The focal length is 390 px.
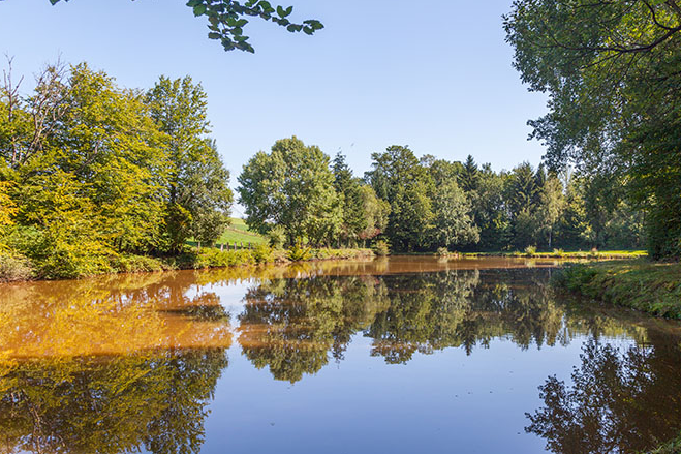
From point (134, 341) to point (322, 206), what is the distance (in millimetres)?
30441

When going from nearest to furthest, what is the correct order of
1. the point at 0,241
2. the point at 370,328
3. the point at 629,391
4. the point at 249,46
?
the point at 249,46, the point at 629,391, the point at 370,328, the point at 0,241

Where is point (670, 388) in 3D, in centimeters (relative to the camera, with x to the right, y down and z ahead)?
(425, 208, 481)

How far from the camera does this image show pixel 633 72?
7055mm

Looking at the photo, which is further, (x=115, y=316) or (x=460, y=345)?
(x=115, y=316)

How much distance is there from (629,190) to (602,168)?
3451mm

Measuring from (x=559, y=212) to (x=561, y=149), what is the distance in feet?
126

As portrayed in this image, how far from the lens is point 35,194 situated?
17498 millimetres

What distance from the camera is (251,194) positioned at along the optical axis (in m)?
38.0

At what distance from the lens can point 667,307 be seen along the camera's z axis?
9.31m

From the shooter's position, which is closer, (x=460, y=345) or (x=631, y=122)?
(x=460, y=345)

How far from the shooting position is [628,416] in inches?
160

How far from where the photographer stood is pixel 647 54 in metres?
6.15

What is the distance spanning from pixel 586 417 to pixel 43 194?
67.8 ft

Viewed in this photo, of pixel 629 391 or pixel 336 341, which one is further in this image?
pixel 336 341

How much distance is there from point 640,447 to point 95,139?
78.2 ft

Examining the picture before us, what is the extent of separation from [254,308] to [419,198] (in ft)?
141

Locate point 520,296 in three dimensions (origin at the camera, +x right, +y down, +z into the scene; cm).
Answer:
(677, 262, 1438)

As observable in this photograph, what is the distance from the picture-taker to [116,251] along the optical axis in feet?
67.7

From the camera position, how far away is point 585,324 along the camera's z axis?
9.25 metres

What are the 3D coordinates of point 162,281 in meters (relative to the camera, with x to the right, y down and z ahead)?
(-8.14, 2.55, 18.32)

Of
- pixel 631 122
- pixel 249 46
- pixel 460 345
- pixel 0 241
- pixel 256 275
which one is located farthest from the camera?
pixel 256 275

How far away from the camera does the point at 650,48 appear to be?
4.67 m
